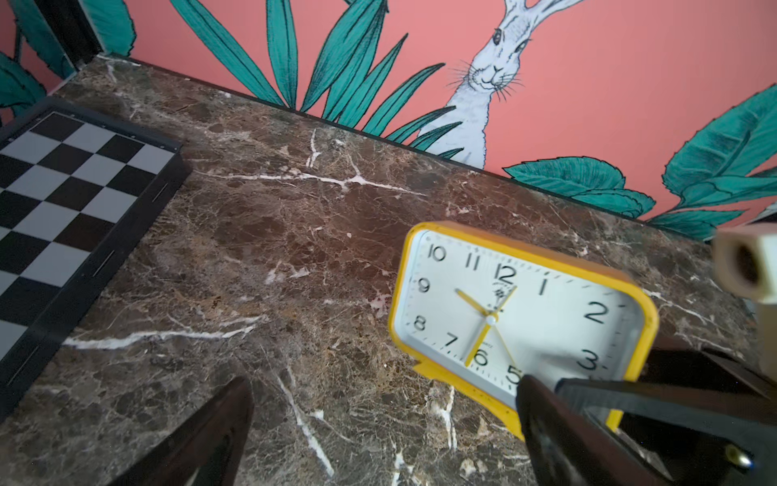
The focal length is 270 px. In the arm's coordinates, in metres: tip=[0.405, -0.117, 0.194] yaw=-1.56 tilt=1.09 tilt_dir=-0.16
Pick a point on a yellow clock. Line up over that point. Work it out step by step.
Yellow clock: pixel (503, 309)
Going straight down, the gripper lands at: (318, 415)
Gap right in the picture ≈ 0.097 m
Gap up in the picture ≈ 0.051 m
Picture right, in the arm's axes = (cos(yaw), sin(yaw)) = (cos(-1.56), sin(-1.56)) = (0.011, -1.000)
Picture up, in the arm's axes = (-sin(yaw), cos(yaw)) = (1.000, 0.011)
Move = gap right · picture right + gap up · picture up = 0.097 · (0.011, -1.000) + 0.051 · (1.000, 0.011) = (0.052, -0.096) m
Goal = tip + move = (0.405, -0.117) + (0.052, -0.096) = (0.457, -0.213) m
Length of the move = √(0.052² + (-0.096)²) = 0.109 m
Lined up already (within 0.02 m)? 0.109 ≥ 0.02, so no
